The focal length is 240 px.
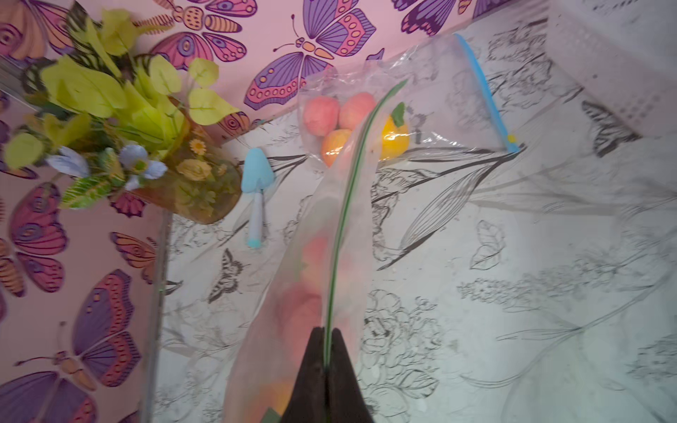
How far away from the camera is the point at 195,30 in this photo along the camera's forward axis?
40.5cm

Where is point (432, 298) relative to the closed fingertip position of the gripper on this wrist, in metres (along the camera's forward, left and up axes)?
(0.209, -0.135, -0.060)

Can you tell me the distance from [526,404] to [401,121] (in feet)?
1.12

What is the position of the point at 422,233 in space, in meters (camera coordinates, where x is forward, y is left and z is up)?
(0.341, -0.137, -0.036)

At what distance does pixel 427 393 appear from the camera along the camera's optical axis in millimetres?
268

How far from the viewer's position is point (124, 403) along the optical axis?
40.5cm

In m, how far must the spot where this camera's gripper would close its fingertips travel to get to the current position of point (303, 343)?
0.07

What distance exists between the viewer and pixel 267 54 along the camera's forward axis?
46.1 centimetres

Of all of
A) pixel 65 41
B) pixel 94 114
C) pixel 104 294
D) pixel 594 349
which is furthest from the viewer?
pixel 104 294

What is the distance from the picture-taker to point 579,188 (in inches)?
11.95

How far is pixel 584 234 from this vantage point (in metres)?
0.28

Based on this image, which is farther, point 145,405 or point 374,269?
point 145,405

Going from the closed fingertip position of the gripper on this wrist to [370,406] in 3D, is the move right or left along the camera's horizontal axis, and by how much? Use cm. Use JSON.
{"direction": "right", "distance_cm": 5.1}

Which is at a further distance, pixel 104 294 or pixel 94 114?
pixel 104 294

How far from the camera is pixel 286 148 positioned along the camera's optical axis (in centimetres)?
48.9

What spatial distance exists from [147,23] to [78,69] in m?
0.16

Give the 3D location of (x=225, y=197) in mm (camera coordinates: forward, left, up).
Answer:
(453, 193, 17)

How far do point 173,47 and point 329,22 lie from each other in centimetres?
28.1

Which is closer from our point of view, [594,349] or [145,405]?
[594,349]

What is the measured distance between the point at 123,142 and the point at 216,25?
0.24 m

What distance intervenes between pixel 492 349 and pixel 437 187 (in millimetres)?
203

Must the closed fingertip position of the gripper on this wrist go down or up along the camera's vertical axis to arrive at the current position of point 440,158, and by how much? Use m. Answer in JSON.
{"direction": "up", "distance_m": 0.124}

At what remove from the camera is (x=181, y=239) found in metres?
0.48

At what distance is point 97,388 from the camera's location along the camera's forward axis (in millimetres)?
380

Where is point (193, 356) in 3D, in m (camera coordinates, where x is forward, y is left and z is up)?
(0.376, 0.212, -0.222)

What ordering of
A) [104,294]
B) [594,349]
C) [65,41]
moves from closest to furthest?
[594,349], [65,41], [104,294]

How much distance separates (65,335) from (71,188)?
10.42 inches
